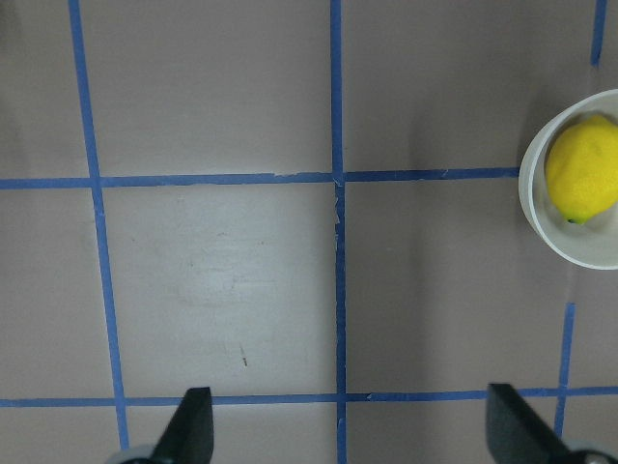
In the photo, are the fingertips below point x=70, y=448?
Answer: No.
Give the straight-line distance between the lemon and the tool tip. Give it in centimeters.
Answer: 34 cm.
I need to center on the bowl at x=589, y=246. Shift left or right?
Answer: Right.
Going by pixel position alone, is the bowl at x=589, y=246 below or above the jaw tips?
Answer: Above.
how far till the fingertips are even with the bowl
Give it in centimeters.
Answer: 28 cm.
